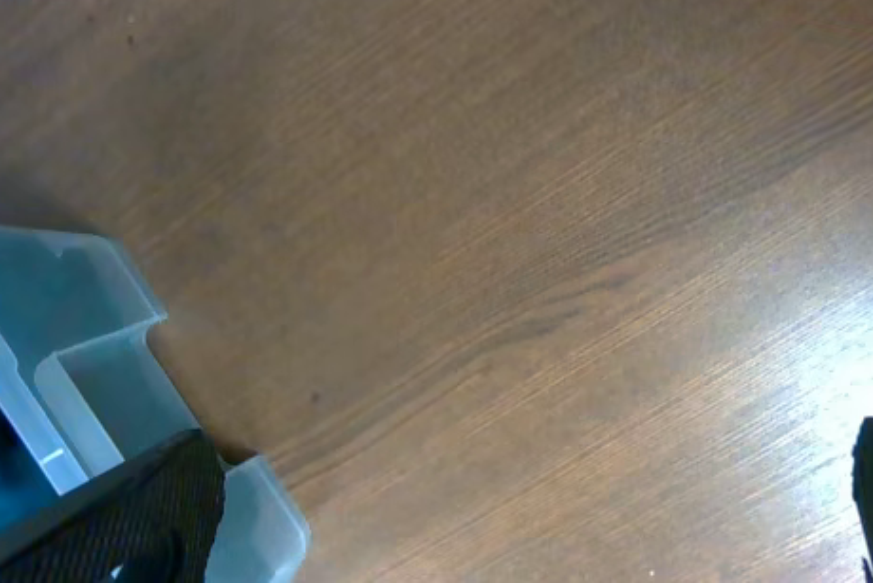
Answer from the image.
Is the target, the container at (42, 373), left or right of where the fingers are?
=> left
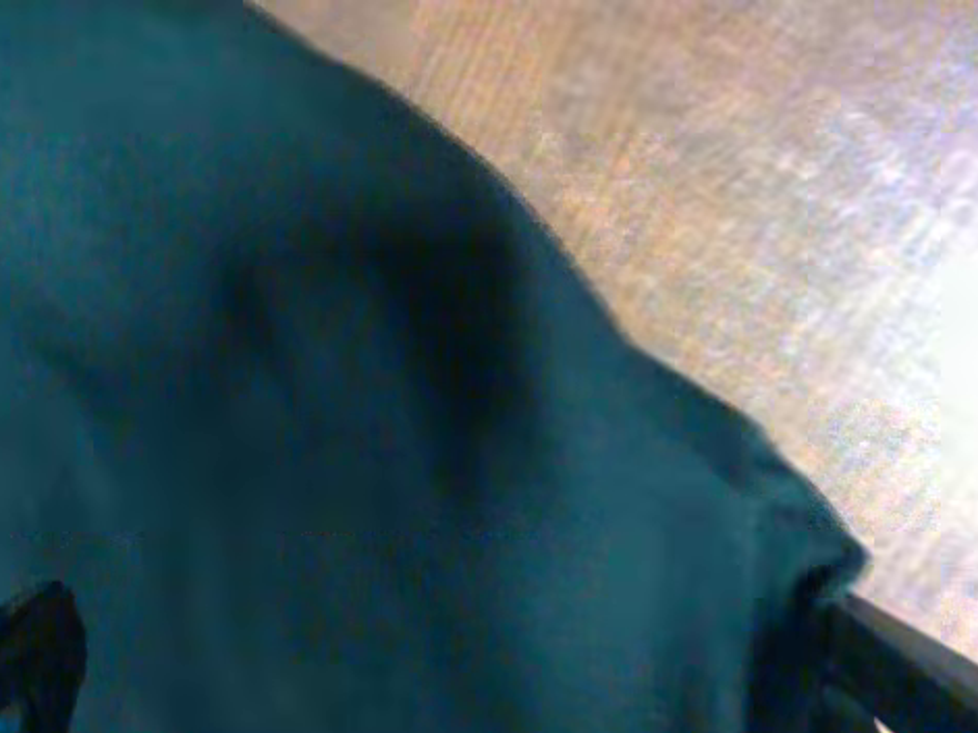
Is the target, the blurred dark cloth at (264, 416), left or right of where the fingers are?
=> left
